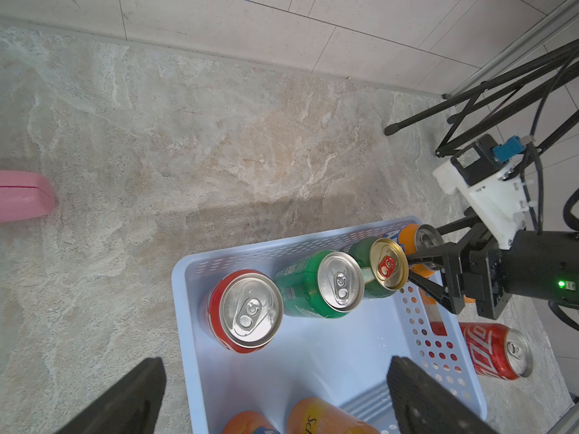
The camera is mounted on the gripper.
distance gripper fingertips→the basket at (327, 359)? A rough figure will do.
Around 26 centimetres.

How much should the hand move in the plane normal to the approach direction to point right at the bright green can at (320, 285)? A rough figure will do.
Right by 4 centimetres, then down by 6 centimetres.

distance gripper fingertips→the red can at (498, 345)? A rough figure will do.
Around 35 centimetres.

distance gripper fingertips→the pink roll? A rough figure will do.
Around 27 centimetres.

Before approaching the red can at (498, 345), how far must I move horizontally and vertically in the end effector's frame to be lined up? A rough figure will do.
Right by 27 centimetres, then down by 17 centimetres.

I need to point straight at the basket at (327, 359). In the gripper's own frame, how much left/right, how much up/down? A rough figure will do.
Right by 7 centimetres, then down by 20 centimetres.

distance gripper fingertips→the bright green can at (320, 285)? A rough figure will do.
Around 13 centimetres.

